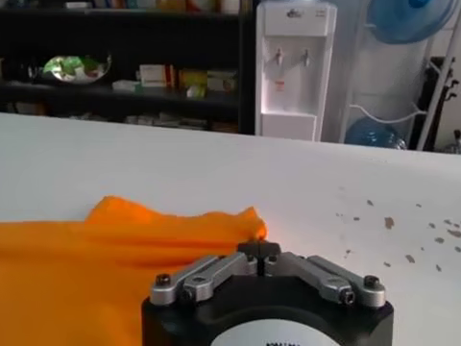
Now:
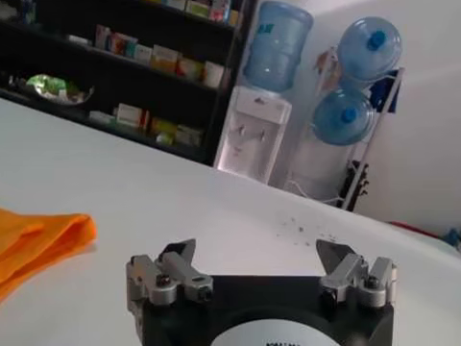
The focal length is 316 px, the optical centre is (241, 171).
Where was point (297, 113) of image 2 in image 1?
[345, 16]
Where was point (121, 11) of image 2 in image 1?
out of view
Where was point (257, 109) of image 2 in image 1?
[293, 25]
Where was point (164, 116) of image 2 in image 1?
[190, 66]
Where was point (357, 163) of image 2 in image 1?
[440, 60]
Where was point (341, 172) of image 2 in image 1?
[417, 77]
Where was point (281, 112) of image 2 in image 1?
[325, 20]
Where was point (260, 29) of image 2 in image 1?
out of view
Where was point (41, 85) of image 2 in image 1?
[58, 68]
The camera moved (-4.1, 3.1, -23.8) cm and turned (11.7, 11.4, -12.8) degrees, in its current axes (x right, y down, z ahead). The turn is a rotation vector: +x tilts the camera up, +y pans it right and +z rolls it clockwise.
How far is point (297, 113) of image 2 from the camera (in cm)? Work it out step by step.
In image 1: (345, 16)
Lens distortion: small
With the camera's turn undone = (345, 16) rotated by (-11.7, -11.4, 12.8) degrees = (296, 111)
Disparity in y = 111 - 113 = -2 px, too small to triangulate
Depth by eye ≈ 188.6 cm
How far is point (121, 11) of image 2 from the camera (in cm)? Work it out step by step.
In image 1: out of view, so can't triangulate
Depth by eye ≈ 181.5 cm
